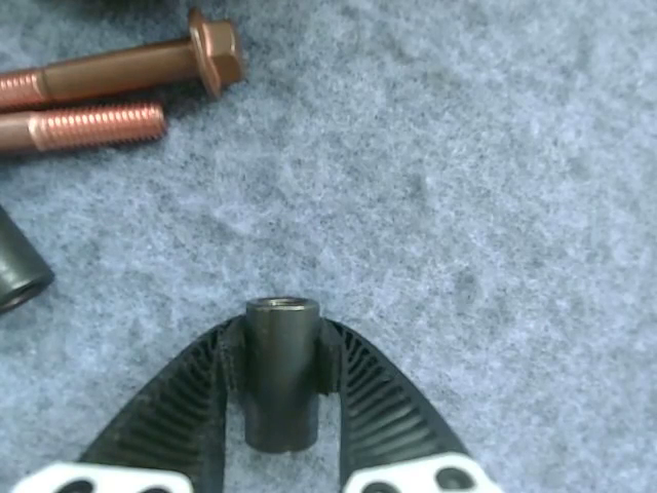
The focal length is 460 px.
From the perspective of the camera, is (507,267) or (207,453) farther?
(507,267)

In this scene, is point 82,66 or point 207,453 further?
point 82,66

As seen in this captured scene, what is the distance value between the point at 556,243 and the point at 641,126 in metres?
0.041

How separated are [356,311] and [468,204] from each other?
4.2 centimetres

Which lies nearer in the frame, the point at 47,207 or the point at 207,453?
the point at 207,453

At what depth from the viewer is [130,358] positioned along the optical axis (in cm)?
12.0

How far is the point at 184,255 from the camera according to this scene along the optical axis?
4.77 inches

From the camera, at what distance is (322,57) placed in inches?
4.90

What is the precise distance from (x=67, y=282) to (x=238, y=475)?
0.067 meters

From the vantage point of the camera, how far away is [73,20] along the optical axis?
4.70 inches

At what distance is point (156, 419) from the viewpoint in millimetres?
84

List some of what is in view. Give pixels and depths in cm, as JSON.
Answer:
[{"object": "black sleeve", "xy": [279, 376], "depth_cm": 10.6}, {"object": "hex-headed bolt", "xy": [122, 67], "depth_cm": 11.2}]

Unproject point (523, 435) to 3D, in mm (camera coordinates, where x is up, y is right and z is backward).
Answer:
(-55, 54, -128)

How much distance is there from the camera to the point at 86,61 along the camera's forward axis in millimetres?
112

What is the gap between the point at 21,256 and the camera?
0.371 feet

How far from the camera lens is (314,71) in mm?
124

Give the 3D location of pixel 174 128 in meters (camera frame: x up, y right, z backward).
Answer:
(0.028, -0.039, -0.122)

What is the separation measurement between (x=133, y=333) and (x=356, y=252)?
0.061 m
